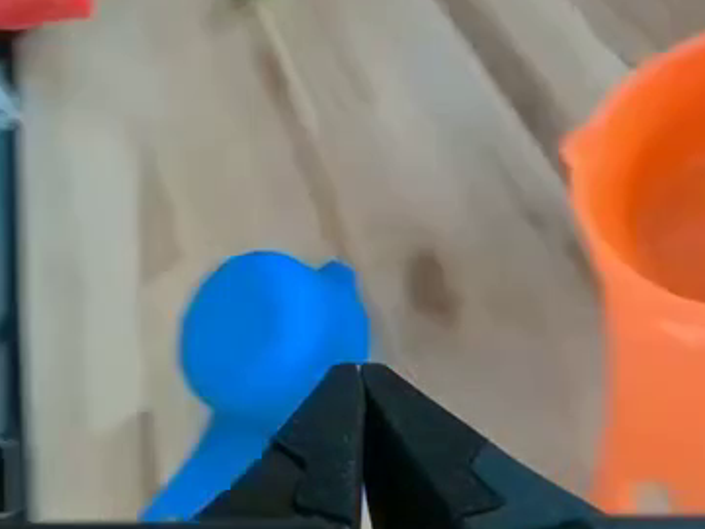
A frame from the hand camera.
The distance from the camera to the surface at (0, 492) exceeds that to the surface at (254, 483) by 0.26 meters.
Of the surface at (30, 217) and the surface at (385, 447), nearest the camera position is the surface at (385, 447).
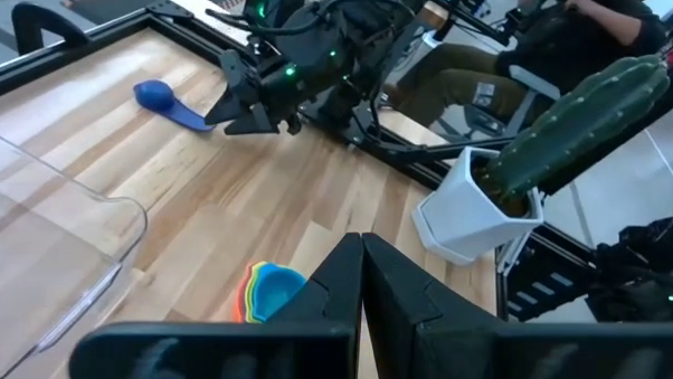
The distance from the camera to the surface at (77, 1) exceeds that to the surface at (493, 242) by 1.37 meters.
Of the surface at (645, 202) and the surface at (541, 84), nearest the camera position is the surface at (541, 84).
